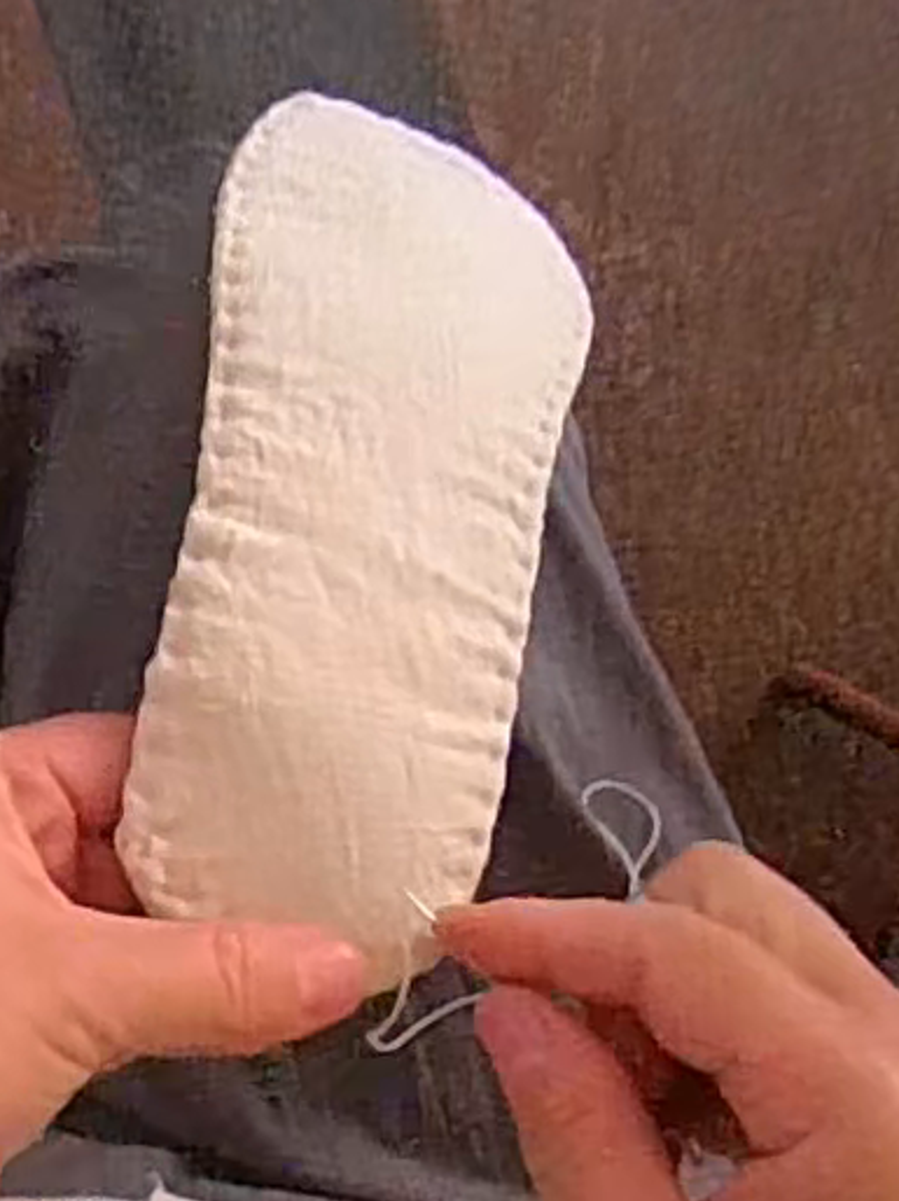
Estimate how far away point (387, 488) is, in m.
0.275
